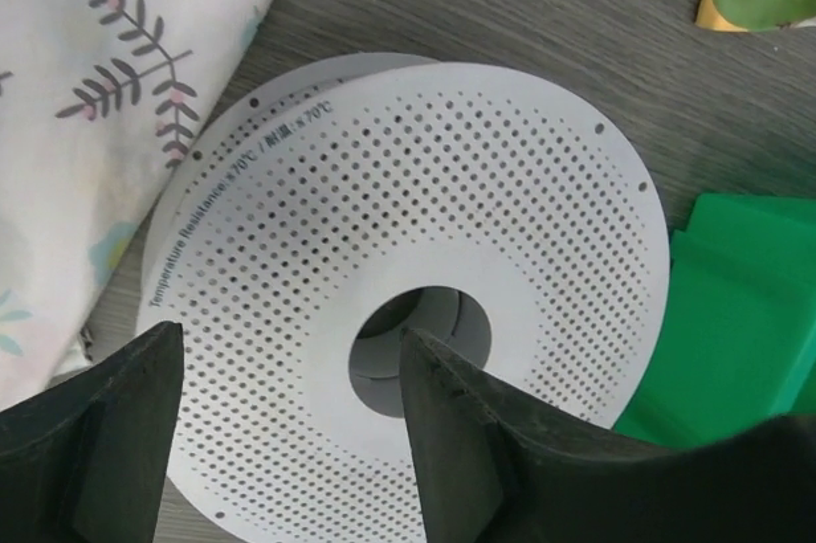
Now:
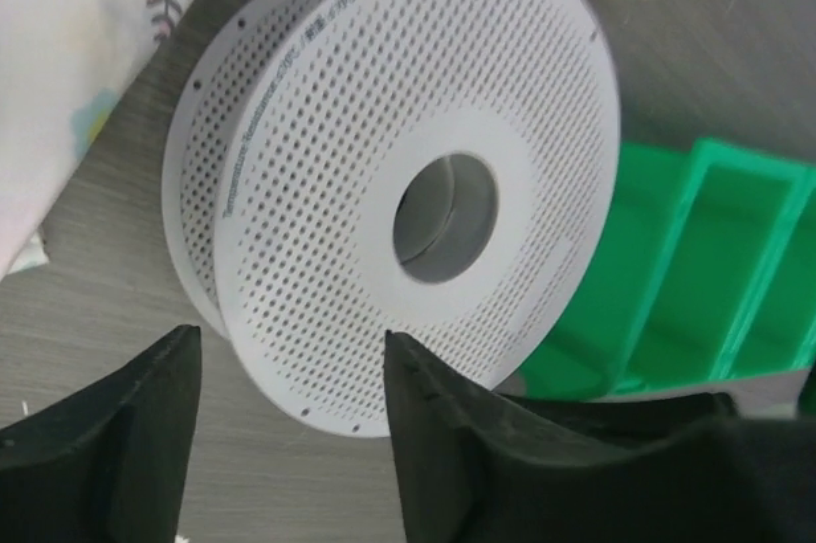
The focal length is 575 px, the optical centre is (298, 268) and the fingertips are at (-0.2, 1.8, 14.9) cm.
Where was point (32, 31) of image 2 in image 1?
[45, 183]
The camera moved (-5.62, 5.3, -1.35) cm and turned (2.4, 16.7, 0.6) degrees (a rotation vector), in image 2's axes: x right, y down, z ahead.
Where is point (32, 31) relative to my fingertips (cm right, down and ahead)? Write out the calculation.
In image 1: (45, 183)
Lens distortion: small
Corrected for the turn = (45, 183) rotated by (-2.4, -16.7, -0.6) degrees = (-191, 197)
Parallax in x = -191 − 32 = -223 px
Pixels from centre = -191 − 298 = -489 px
Depth = (focal length × move right − pixels from centre × move ahead) / parallax = (575 × (-5.62) − (-489) × (-1.35)) / (-223) = (-3231.5 − 660.15) / (-223) = -3891.65 / (-223) = 17.5 cm
Right of the camera ≈ -8.2 cm
Down from the camera ≈ -7.3 cm
Offset = (right, down, depth) − fingertips = (-8.2, -7.3, 17.5) − (-0.2, 1.8, 14.9) = (-8.0, -9.1, 2.6) cm
Between the fingers? no
